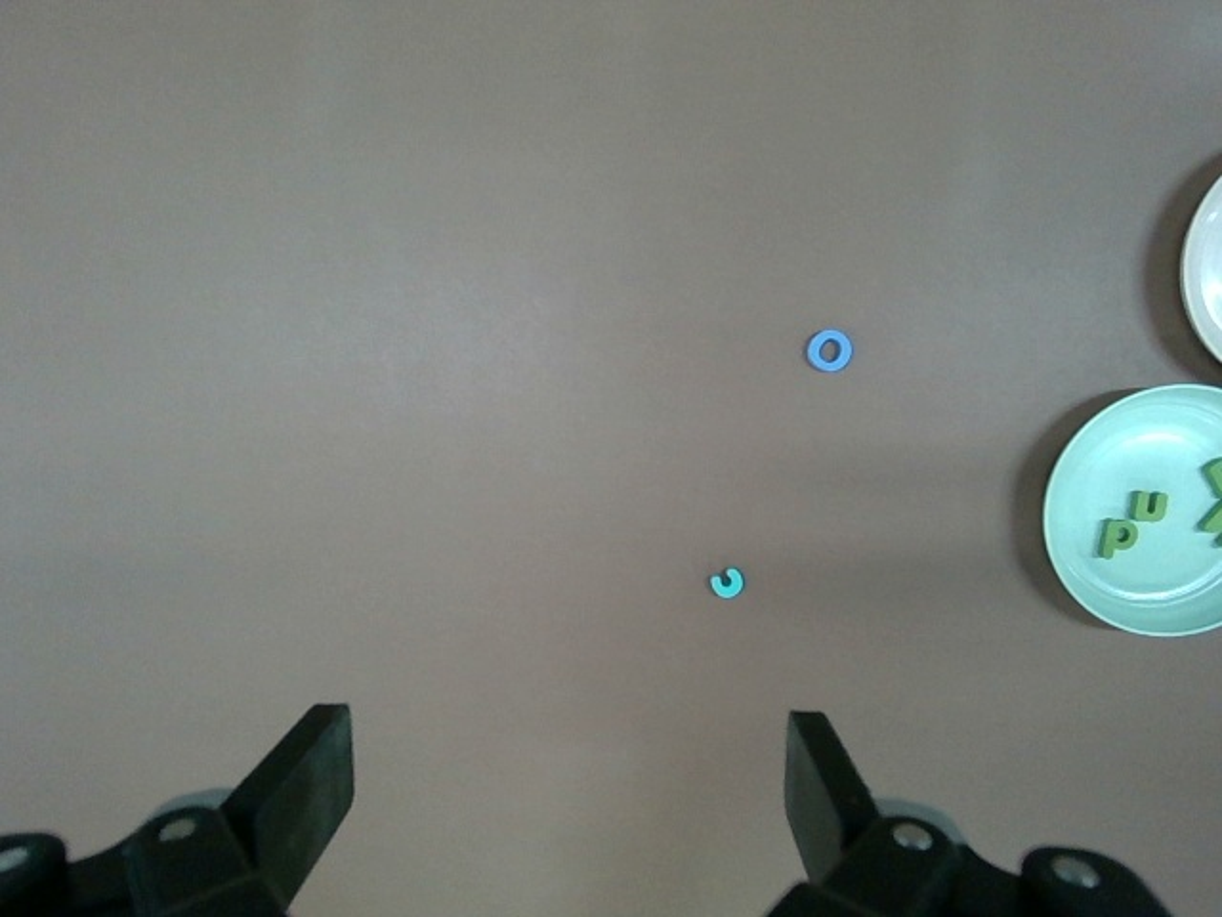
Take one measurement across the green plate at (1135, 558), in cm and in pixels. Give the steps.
True size ≈ 18.7 cm
Opposite edges: (1133, 396), (1133, 631)
Apparent size = 631 - 396 = 235 px
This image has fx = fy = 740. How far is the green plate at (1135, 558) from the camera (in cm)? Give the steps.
Distance from the camera = focal length × true size / apparent size = 740 × 18.7 / 235 = 58.9 cm
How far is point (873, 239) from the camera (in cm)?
58.3
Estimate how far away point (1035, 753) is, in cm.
62.3
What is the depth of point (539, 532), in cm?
61.9
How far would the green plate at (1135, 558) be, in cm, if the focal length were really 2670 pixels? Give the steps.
Distance from the camera = focal length × true size / apparent size = 2670 × 18.7 / 235 = 212.5 cm
